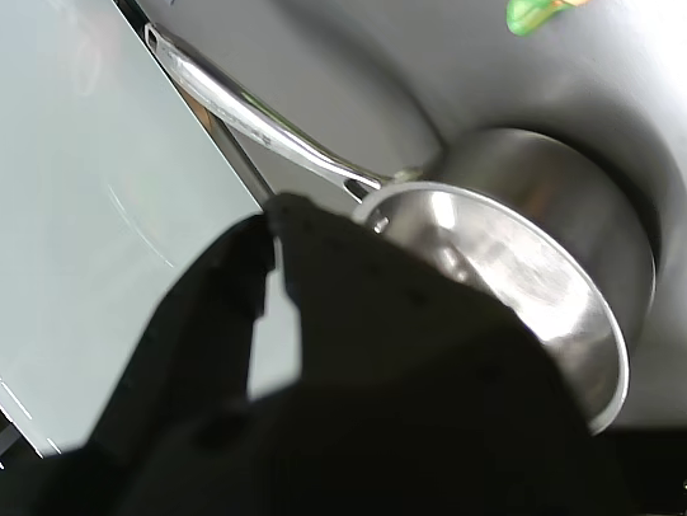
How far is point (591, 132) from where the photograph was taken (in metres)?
0.30

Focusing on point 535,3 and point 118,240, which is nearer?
point 535,3

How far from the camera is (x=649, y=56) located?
242 mm

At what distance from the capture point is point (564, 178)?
0.29 m

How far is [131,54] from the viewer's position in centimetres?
57.2

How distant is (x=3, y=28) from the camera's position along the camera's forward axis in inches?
18.73

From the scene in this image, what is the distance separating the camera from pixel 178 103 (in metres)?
0.61

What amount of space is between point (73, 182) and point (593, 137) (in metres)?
0.51

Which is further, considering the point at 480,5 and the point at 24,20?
the point at 24,20

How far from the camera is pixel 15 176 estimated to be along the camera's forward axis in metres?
0.50

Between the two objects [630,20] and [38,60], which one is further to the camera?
[38,60]

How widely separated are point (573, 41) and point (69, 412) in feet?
1.95

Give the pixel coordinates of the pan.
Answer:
(551,245)

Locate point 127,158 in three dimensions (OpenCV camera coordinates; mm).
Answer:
(-243, -116, 579)

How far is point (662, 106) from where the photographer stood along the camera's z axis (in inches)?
10.03

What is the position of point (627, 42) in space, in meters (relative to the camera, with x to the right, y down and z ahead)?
(0.160, -0.121, 0.247)

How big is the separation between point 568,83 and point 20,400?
595 mm

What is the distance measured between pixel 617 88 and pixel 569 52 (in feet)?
0.12
